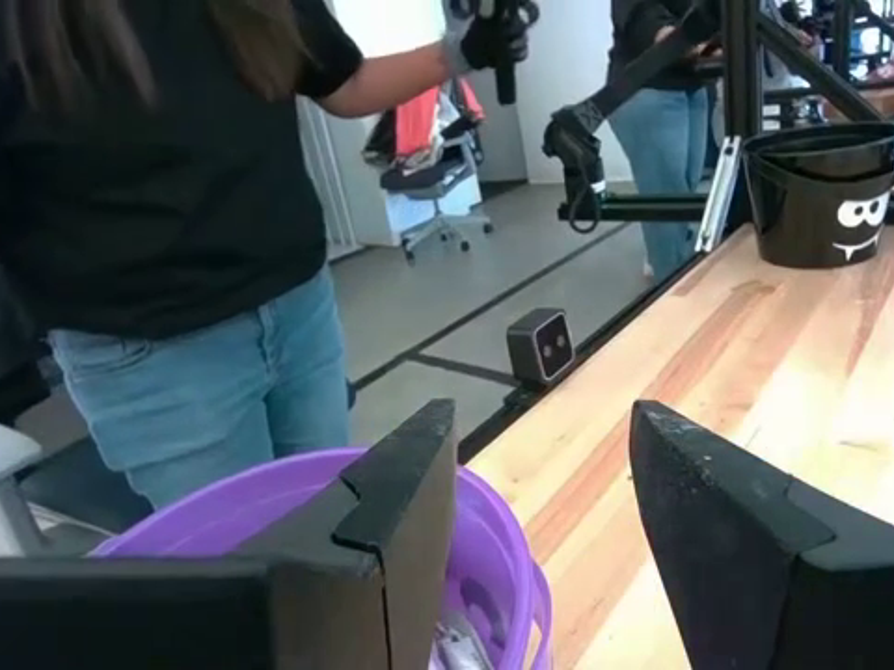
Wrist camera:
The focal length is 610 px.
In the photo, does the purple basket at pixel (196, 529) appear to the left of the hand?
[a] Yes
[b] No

a

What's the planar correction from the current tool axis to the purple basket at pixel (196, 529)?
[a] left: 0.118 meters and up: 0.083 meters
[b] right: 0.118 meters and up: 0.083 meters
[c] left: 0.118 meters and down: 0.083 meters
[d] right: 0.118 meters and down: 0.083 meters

c

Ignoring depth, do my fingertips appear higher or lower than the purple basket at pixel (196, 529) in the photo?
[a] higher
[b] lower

a

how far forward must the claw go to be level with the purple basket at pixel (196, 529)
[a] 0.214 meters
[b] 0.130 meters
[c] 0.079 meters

c

